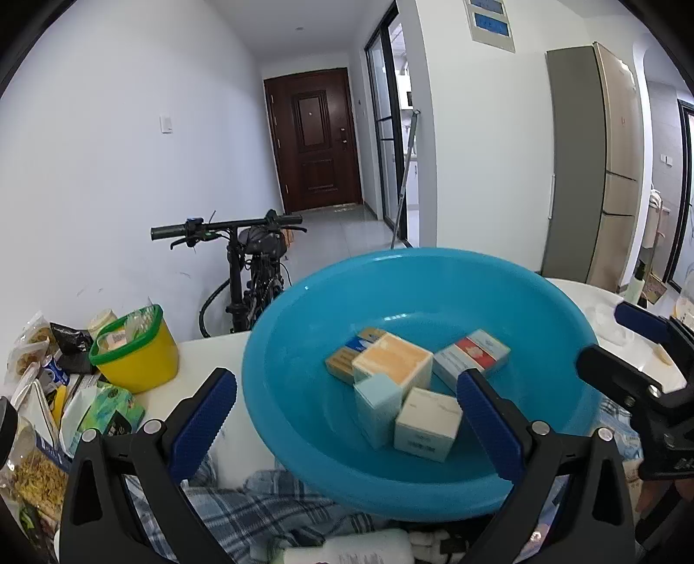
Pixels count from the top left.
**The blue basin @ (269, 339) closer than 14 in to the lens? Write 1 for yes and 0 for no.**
1

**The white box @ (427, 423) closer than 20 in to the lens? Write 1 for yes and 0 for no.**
1

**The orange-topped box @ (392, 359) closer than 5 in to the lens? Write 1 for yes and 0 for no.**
0

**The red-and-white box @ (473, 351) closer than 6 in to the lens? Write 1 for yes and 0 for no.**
0

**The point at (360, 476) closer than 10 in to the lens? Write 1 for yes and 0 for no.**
1

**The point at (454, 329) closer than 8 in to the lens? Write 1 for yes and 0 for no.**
0

